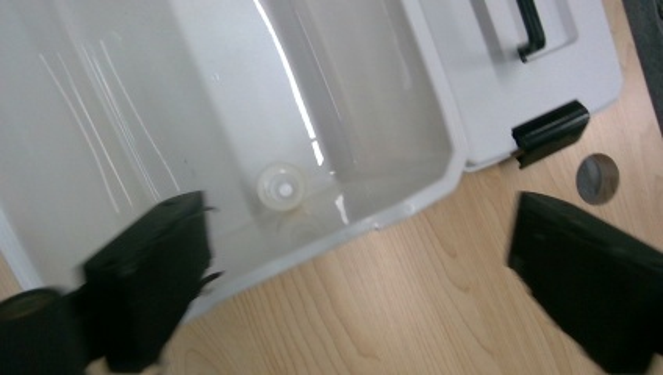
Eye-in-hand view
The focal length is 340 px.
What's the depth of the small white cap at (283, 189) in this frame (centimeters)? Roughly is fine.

about 26 centimeters

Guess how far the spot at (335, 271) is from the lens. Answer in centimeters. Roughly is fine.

about 27 centimeters

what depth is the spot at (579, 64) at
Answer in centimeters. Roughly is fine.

about 27 centimeters

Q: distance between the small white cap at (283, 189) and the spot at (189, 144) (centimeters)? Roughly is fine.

about 7 centimeters

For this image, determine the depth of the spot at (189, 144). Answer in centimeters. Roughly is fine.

about 24 centimeters

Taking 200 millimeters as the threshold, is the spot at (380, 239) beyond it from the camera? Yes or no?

yes

